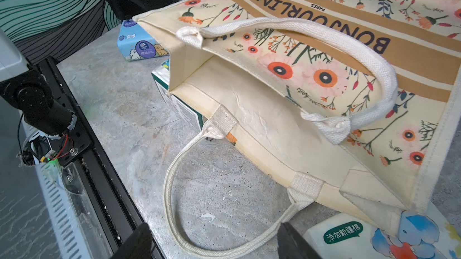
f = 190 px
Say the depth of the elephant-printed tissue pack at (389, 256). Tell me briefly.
Its depth is about 20.1 cm.
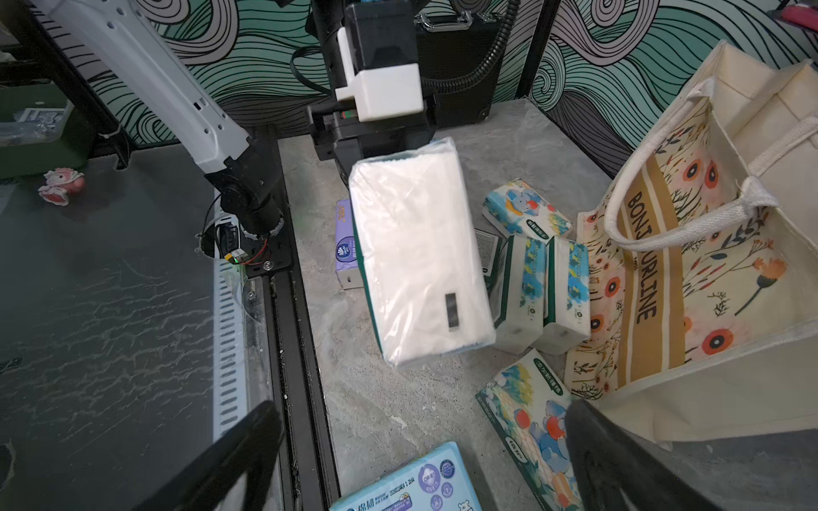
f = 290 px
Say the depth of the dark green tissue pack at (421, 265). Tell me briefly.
Its depth is about 13.3 cm.
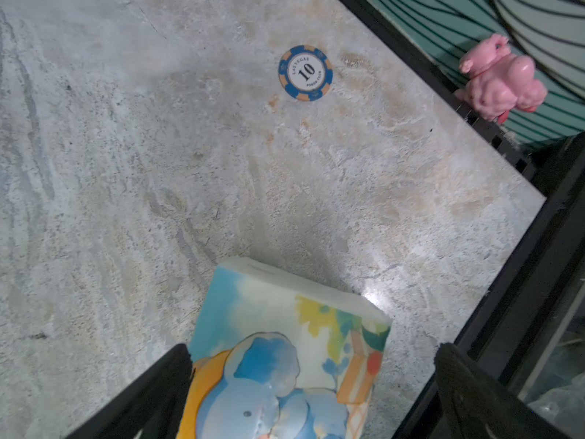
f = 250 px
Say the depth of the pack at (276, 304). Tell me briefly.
Its depth is about 12.3 cm.
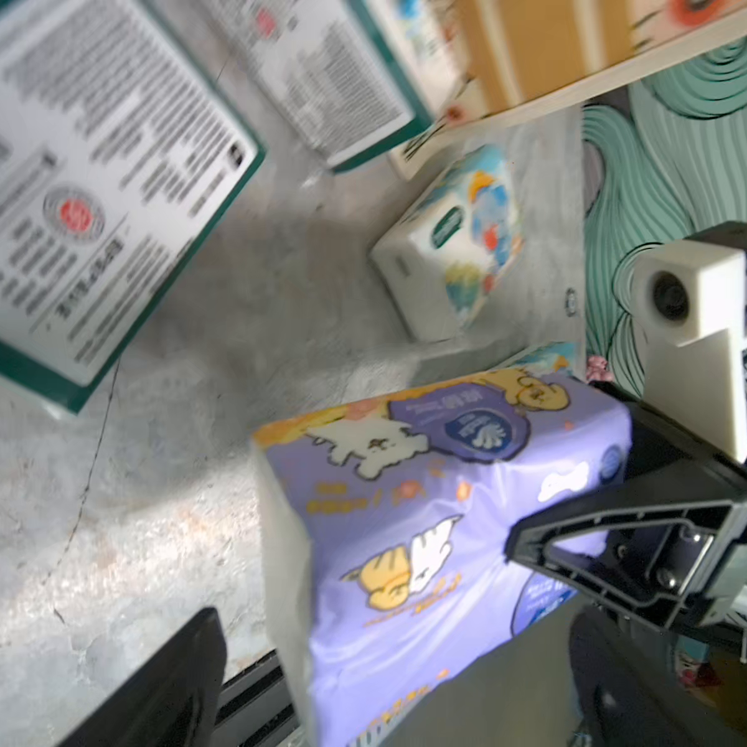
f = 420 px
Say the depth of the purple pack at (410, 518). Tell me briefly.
Its depth is about 11.8 cm.
